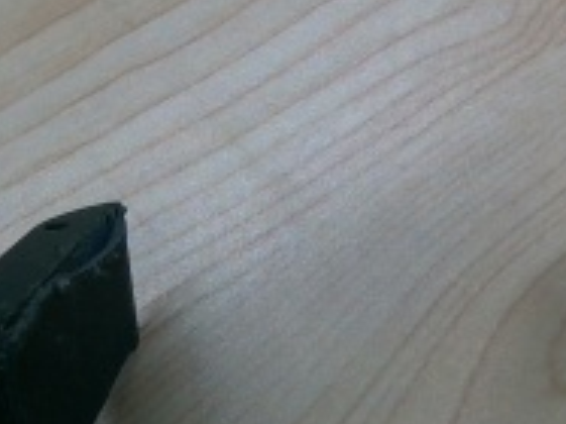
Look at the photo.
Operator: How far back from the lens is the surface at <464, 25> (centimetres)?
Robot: 12.8cm.
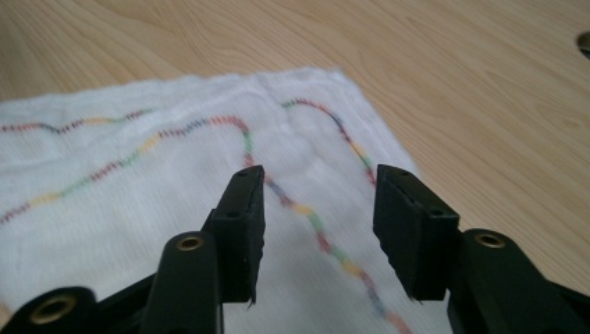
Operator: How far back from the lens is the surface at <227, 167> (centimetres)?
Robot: 16.6cm.
